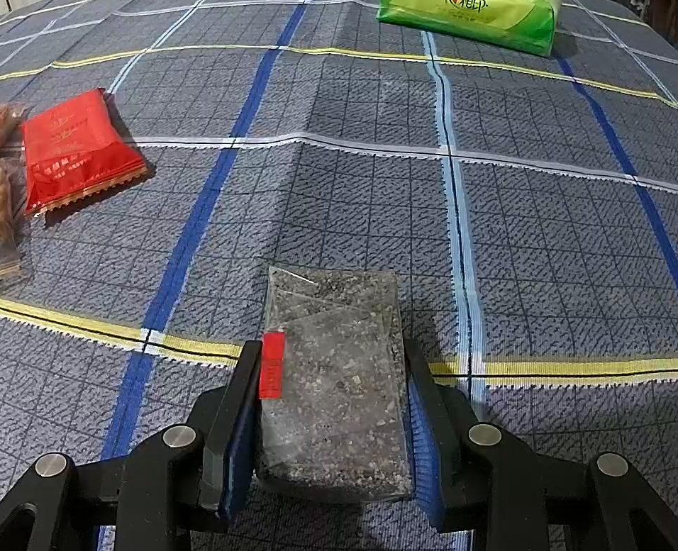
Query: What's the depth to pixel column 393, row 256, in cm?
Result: Close to 15.6 centimeters.
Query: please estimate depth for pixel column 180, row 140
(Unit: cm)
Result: Looks like 20.1 centimeters.
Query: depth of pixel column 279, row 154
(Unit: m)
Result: Its depth is about 0.192 meters.
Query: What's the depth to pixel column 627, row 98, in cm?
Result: Approximately 24.1 centimeters.
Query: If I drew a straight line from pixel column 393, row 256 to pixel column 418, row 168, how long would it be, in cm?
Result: ~5.2 centimeters
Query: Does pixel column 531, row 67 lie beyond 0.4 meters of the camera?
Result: no
